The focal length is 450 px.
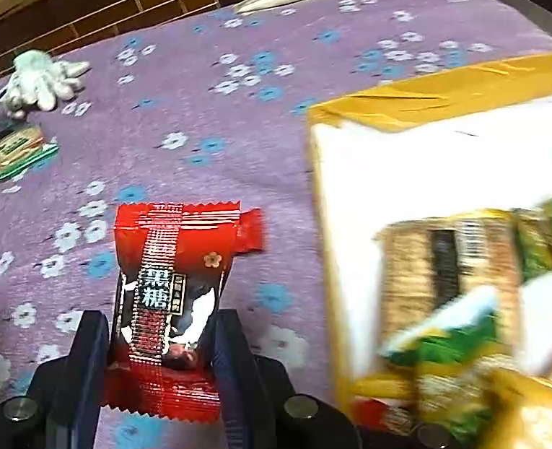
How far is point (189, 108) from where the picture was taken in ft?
1.364

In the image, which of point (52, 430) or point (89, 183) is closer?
point (52, 430)

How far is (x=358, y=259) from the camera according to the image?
0.243m

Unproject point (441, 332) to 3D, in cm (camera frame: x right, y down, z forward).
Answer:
(6.8, 4.2, 16.6)

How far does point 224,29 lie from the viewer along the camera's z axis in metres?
0.527

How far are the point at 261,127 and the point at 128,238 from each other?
0.854ft

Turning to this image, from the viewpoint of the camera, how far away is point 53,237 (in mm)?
310

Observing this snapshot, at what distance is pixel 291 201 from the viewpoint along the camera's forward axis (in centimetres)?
29.1

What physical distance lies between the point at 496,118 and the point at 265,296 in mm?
210

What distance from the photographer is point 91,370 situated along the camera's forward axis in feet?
0.288

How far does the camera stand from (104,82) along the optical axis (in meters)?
0.515

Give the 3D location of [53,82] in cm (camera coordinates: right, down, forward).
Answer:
(-28.8, -19.1, 51.3)

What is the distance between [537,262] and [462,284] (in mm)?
48

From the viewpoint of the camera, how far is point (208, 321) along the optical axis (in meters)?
0.115

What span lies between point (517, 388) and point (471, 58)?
336 millimetres

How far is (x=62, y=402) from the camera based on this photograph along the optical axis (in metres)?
0.075

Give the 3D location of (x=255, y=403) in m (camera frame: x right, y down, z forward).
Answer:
(-0.003, 0.035, 0.084)

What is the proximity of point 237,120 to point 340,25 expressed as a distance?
19.0 cm

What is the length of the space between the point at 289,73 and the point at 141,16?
0.869 metres

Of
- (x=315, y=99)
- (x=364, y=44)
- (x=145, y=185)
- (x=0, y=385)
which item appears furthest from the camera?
(x=364, y=44)

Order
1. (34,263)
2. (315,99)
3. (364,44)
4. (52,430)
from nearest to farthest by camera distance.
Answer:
1. (52,430)
2. (34,263)
3. (315,99)
4. (364,44)

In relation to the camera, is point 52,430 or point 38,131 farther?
point 38,131

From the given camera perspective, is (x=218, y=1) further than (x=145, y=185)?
Yes
